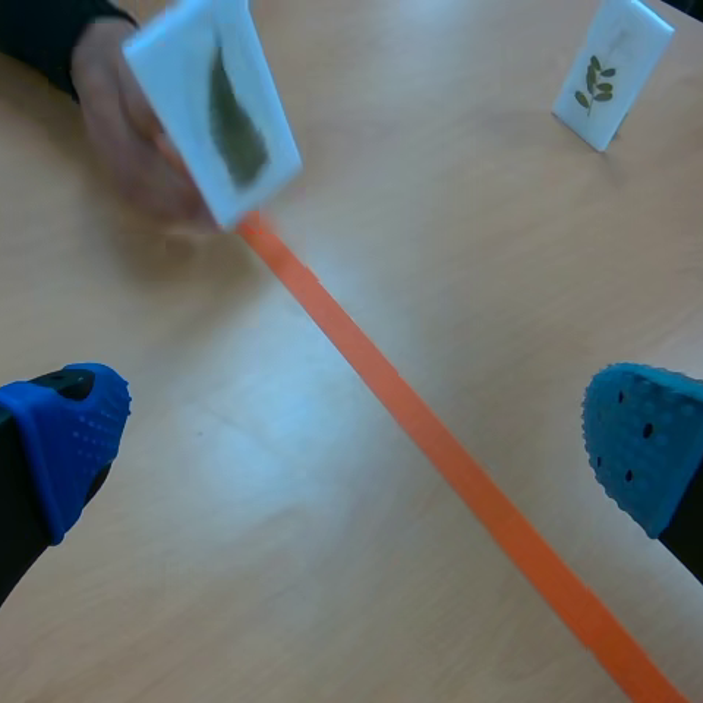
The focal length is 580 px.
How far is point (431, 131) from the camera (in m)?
0.421
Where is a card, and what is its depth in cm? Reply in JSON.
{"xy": [196, 62], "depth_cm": 24.3}
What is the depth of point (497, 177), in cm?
39.9
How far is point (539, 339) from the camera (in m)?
0.330
